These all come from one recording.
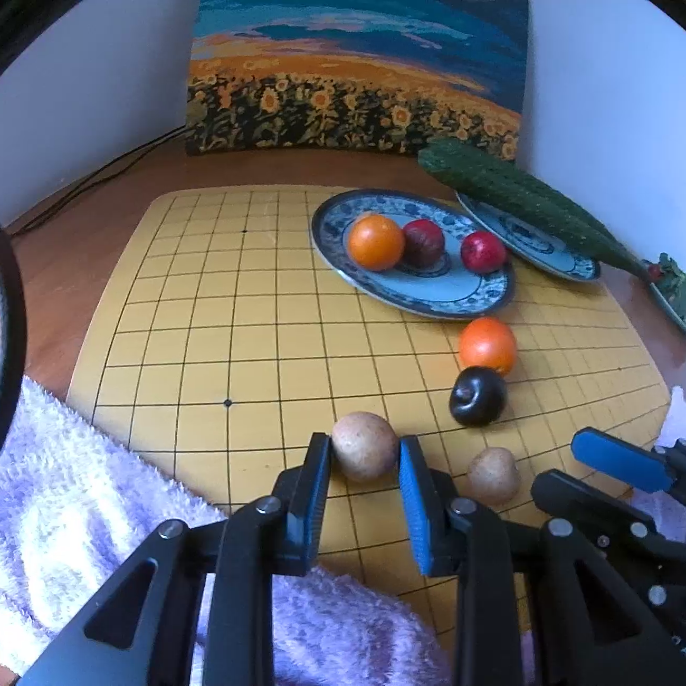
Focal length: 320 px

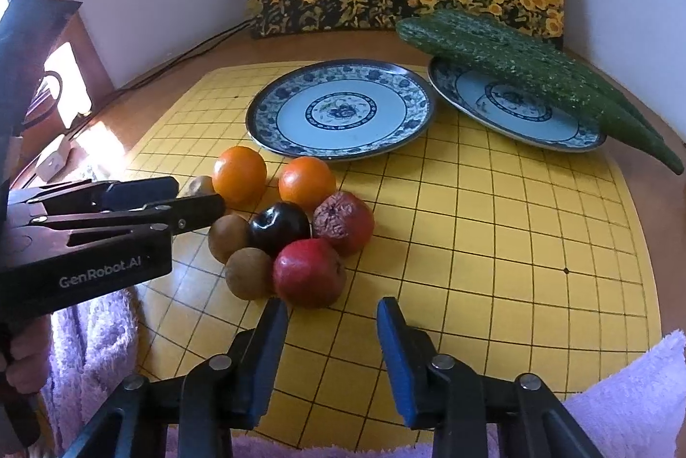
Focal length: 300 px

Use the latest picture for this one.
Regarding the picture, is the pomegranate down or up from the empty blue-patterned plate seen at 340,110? down
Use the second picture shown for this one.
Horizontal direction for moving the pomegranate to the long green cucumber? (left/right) right
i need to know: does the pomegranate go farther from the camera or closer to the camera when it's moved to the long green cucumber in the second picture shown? farther
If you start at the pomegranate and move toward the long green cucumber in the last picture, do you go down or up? up
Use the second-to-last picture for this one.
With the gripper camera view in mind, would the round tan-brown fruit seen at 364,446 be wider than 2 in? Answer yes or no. no
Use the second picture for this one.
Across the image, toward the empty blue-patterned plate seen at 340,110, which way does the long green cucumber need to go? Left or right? left
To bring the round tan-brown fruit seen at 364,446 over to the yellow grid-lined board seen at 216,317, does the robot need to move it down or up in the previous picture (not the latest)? up
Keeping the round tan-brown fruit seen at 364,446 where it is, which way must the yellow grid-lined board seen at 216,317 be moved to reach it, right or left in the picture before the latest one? right
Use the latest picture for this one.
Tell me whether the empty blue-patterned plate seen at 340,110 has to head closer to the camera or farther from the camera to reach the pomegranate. closer
